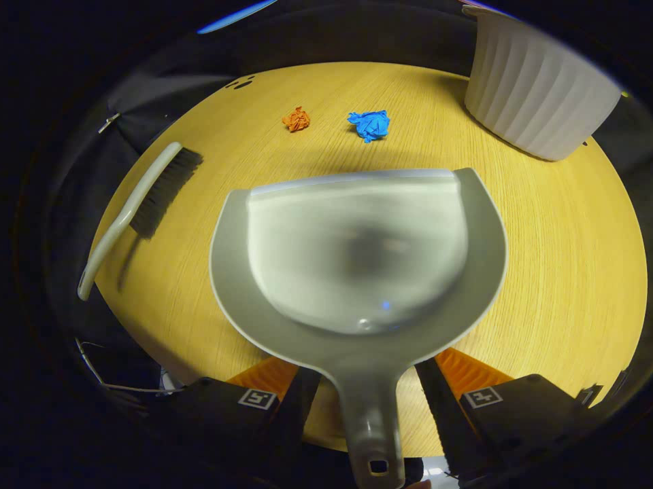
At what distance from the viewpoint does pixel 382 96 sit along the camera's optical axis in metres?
0.244

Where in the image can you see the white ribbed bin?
[537, 102]

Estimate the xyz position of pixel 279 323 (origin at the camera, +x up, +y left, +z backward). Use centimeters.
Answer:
(-6.1, 3.4, -14.1)

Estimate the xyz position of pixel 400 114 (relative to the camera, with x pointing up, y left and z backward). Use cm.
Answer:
(19.1, -8.4, -22.0)

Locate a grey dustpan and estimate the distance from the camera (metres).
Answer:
(360, 251), 0.156 metres

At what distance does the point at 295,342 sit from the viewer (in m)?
0.124

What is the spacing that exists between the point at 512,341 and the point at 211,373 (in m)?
0.264

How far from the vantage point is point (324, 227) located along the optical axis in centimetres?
16.8

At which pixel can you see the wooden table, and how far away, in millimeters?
(544, 272), 119 millimeters

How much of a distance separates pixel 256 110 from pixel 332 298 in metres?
0.353

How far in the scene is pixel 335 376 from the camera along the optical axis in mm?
96

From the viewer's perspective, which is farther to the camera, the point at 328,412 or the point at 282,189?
the point at 282,189

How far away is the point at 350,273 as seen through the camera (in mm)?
154

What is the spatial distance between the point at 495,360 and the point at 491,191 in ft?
0.573

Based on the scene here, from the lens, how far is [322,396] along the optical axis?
126mm

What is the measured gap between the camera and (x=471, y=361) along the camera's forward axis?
8.8 centimetres

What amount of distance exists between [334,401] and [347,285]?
0.339 feet

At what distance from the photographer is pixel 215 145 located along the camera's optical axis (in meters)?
0.267

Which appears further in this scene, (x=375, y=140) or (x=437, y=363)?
(x=375, y=140)

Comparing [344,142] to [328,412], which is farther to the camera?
[344,142]

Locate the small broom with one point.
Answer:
[136, 204]
